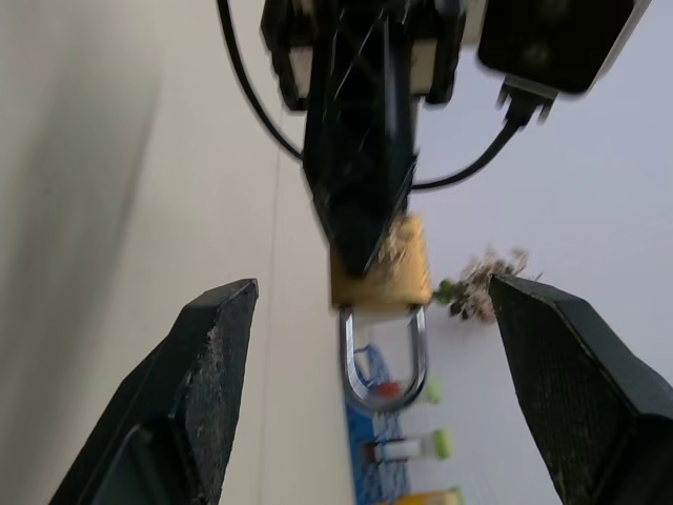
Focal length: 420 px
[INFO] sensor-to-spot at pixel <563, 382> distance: 70 mm
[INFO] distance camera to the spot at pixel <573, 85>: 140 mm
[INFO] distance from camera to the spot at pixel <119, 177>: 246 mm
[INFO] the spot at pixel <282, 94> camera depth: 141 mm
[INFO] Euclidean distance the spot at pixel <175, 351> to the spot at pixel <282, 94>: 103 mm
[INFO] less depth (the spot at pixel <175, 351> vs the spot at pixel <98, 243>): The spot at pixel <175, 351>
